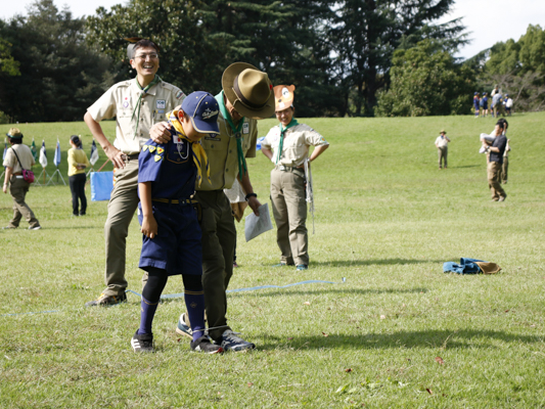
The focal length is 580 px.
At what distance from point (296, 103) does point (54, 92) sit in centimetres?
2346

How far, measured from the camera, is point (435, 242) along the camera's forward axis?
1025 centimetres

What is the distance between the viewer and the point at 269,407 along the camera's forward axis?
326 cm

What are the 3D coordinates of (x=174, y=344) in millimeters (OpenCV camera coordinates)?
(-752, 1070, 4477)

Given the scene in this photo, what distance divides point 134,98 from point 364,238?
6388 mm

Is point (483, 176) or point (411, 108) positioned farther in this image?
point (411, 108)

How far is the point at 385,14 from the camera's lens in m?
59.2

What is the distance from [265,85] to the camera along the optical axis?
174 inches

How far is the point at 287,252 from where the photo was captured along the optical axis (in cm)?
856

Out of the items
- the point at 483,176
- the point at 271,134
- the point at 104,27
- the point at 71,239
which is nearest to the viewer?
the point at 271,134

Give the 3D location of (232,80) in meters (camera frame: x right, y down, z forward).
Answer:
(-0.31, -0.98, 4.61)

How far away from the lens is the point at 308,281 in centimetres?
694

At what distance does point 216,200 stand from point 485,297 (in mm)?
3066

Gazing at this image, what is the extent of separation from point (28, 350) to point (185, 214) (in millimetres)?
1537

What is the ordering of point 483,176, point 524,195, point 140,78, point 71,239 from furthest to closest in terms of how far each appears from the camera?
point 483,176 → point 524,195 → point 71,239 → point 140,78

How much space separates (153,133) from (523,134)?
36509 millimetres

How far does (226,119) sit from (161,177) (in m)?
0.83

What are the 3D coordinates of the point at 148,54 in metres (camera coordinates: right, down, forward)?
(-1.19, -1.44, 5.62)

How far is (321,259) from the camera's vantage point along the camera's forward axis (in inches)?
349

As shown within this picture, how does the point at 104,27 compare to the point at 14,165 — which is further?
the point at 104,27

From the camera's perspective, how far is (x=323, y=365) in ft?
12.9

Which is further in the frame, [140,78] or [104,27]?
[104,27]

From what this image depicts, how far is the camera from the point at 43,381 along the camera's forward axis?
11.8 ft
